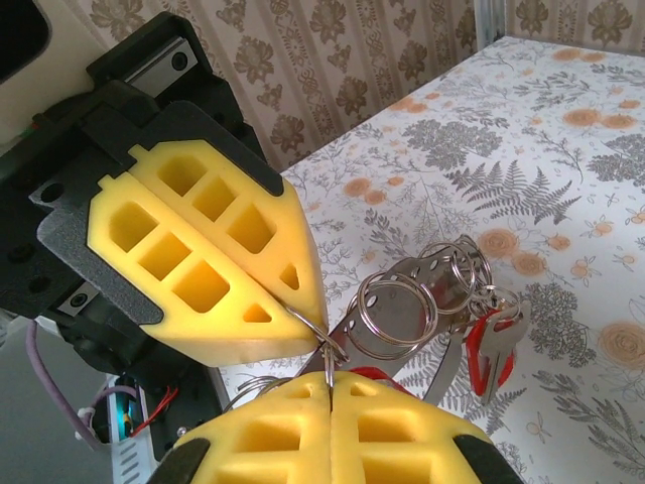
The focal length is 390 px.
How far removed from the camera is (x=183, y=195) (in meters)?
0.11

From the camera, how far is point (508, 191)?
0.46m

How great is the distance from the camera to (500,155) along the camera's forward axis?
1.672ft

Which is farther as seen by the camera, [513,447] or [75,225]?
[513,447]

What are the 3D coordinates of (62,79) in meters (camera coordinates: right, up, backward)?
(-0.076, 0.047, -0.113)

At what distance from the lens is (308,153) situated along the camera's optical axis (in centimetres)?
75.4

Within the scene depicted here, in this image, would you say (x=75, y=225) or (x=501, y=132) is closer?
(x=75, y=225)

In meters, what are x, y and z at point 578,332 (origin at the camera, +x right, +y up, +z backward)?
(0.213, -0.076, -0.328)

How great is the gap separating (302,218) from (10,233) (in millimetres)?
79

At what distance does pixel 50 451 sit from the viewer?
0.42 metres

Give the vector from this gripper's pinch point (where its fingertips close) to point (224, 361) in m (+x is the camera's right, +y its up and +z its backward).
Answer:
(-0.028, 0.004, -0.011)

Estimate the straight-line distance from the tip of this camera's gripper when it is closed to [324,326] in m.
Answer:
0.01

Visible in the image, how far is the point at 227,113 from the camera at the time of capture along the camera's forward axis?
148 millimetres

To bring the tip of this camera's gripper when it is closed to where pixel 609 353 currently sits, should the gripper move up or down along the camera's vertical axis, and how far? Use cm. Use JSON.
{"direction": "down", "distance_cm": 5.3}

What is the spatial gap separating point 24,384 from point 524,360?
59.6 centimetres

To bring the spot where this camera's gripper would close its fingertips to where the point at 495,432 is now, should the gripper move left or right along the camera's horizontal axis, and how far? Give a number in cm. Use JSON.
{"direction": "right", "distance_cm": 12.9}

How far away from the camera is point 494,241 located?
16.55 inches

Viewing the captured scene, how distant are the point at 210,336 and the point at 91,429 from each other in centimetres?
43.9

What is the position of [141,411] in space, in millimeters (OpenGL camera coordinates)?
(-200, -185, -425)

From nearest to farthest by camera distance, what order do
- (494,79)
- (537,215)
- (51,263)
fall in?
(51,263), (537,215), (494,79)

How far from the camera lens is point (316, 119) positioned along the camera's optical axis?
0.73m

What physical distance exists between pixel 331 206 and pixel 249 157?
45.4 cm

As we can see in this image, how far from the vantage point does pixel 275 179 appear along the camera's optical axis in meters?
0.10

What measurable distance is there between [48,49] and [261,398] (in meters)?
0.11

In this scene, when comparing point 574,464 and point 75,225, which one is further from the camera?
point 574,464

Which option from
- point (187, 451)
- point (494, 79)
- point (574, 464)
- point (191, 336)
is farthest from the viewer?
point (494, 79)

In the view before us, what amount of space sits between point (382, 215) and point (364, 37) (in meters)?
0.37
